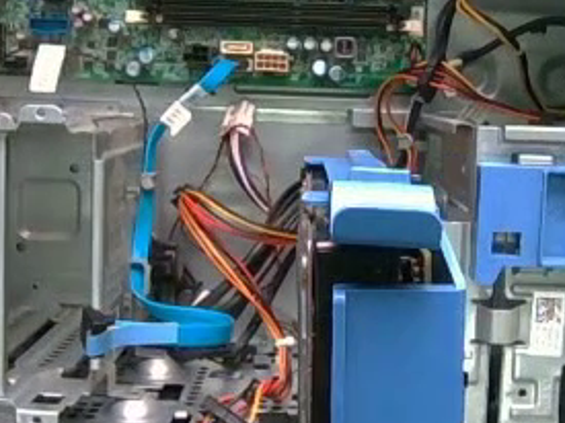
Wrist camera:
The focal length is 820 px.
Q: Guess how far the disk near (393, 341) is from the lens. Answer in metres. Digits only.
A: 0.118
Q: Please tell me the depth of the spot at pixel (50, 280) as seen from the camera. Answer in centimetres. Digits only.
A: 48.4
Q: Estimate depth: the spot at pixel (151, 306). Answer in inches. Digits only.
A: 14.9
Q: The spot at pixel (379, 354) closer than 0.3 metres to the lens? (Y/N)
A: Y
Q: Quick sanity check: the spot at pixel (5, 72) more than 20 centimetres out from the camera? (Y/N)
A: Y
